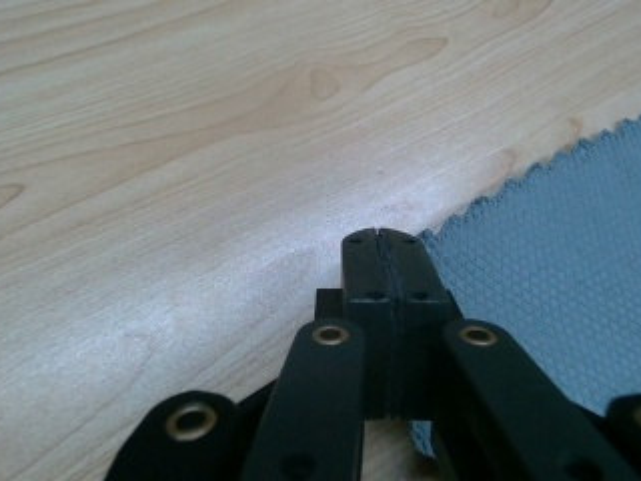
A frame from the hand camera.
Operator: How far from the camera would you say the spot at pixel [401, 77] is?
Robot: 0.167 meters
Operator: Of the cloth @ [631, 261] and the spot at pixel [429, 309], is the latter farther from the camera?
Robot: no
Operator: From the cloth @ [631, 261], how far is the spot at pixel [229, 309]?
Robot: 0.118 meters
Operator: Guess how far the spot at pixel [455, 51] is from the lens.
Robot: 0.176 meters
